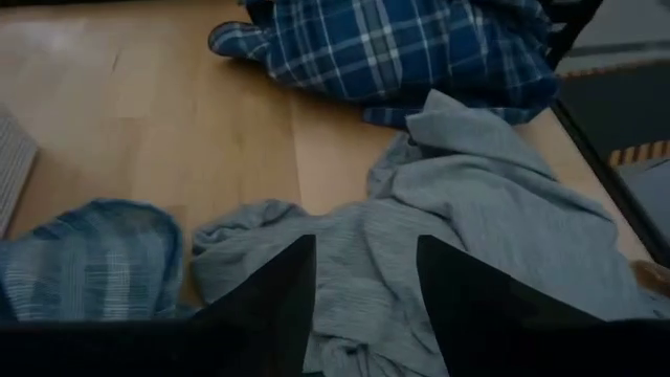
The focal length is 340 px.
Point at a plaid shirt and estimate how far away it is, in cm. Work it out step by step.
Pixel: (366, 51)
Opposite edges: (263, 63), (545, 63)
Apparent span = 545 - 263 = 282 px
Actual span ≈ 23.2 cm
Depth = focal length * actual span / apparent span = 340 * 23.2 / 282 = 28.0 cm
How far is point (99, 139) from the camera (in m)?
0.290
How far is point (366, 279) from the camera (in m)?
0.194
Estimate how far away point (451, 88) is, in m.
0.276
